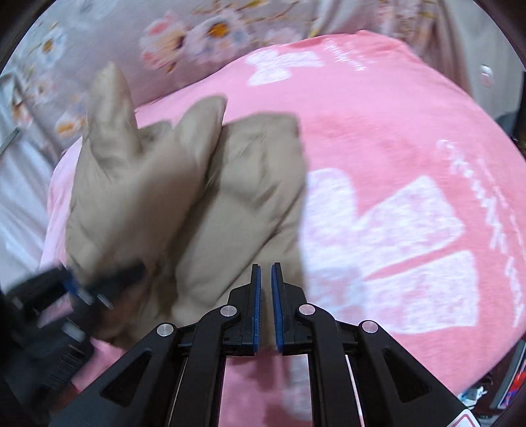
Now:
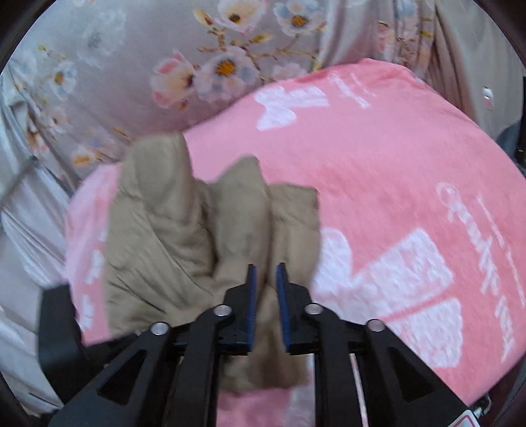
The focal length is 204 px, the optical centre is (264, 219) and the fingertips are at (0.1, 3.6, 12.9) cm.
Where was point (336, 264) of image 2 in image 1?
[338, 205]
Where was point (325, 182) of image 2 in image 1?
[322, 126]
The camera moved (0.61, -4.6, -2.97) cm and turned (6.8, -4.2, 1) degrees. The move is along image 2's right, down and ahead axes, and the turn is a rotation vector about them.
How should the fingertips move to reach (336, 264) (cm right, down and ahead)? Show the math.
In image 1: (338, 205)
Lens distortion: too large to triangulate
Depth by eye ~ 22.2 cm
Right of the camera ~ 8.3 cm
Down from the camera ~ 5.2 cm
Offset = (right, down, depth) - fingertips = (8.3, 5.2, 22.2) - (0.1, 3.6, 12.9) = (8.2, 1.6, 9.3) cm
Between the fingers? no
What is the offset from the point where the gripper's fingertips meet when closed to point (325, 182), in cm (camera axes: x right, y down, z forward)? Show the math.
In image 1: (322, 126)
Lens distortion: too large to triangulate
Depth by eye ~ 30.5 cm
Right of the camera ~ 9.5 cm
Down from the camera ~ -5.8 cm
Offset = (right, down, depth) - fingertips = (9.5, -5.8, 30.5) - (0.1, 3.6, 12.9) = (9.4, -9.4, 17.6) cm
Between the fingers? no
